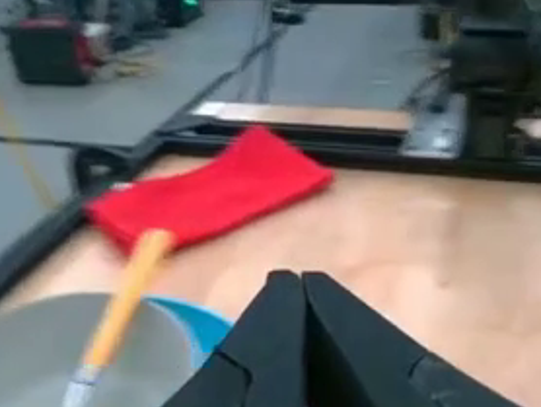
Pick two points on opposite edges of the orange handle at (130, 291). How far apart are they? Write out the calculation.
Physical span ≈ 9.3 cm
Edge pixels: (93, 367), (162, 229)
Span in pixels = √((162 - 93)² + (367 - 229)²) = 154 px
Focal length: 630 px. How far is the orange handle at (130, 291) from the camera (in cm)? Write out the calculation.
Distance from the camera = focal length · physical span / span in pixels = 630 · 9.3 / 154 = 38.0 cm
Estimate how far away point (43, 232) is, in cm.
59.2
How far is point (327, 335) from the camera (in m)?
0.083
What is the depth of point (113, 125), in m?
3.538
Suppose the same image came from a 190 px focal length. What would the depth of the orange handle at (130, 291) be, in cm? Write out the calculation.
Distance from the camera = focal length · physical span / span in pixels = 190 · 9.3 / 154 = 11.5 cm
